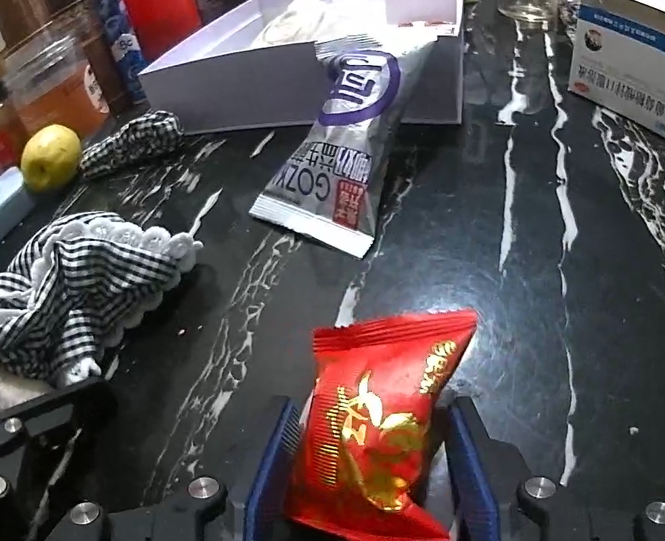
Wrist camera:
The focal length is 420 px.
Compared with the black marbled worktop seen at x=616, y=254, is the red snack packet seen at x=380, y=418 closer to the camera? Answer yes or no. yes
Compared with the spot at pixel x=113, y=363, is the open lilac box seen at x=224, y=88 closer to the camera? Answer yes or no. no
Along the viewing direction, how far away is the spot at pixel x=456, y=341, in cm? The spot at pixel x=456, y=341 sits about 10.5 cm away.
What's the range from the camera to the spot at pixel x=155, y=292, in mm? I'd estimate 170 mm.
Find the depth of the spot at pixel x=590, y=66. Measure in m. Somewhere near 0.223 m.
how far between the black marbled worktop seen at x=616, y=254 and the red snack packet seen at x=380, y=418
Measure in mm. ~132 mm
